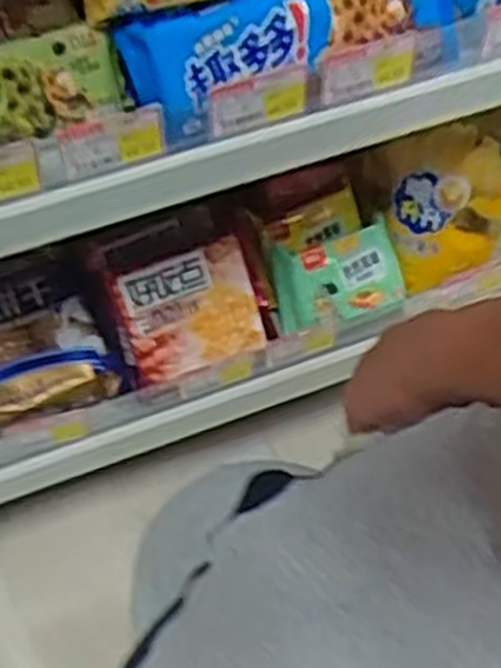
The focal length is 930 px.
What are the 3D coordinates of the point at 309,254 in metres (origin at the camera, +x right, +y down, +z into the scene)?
(0.053, -0.069, 0.869)

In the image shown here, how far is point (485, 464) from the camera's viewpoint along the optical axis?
10.59 inches

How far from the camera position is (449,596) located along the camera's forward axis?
241 millimetres

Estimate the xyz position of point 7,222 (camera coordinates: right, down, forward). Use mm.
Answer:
(-163, -72, 640)

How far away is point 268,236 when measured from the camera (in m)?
0.896

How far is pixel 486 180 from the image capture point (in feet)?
2.816

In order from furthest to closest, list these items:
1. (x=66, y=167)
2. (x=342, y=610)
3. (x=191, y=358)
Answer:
(x=191, y=358), (x=66, y=167), (x=342, y=610)

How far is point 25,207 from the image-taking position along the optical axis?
2.103ft

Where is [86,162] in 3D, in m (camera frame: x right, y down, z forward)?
(-0.110, -0.112, 0.648)

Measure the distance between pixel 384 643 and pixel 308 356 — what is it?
0.653 m

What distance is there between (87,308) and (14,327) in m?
0.067

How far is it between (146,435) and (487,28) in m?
0.430

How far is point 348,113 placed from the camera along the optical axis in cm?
69.6

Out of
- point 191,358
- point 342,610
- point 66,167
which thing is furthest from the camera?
point 191,358

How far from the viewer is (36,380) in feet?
2.668

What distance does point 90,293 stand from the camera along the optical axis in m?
0.857

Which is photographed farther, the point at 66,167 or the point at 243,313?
the point at 243,313

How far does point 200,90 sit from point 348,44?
0.349 feet

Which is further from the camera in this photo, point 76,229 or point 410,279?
point 410,279

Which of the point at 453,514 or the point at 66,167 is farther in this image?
the point at 66,167

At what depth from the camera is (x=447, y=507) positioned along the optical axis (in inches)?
9.89

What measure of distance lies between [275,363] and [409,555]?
0.638m

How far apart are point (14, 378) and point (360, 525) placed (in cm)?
61.2
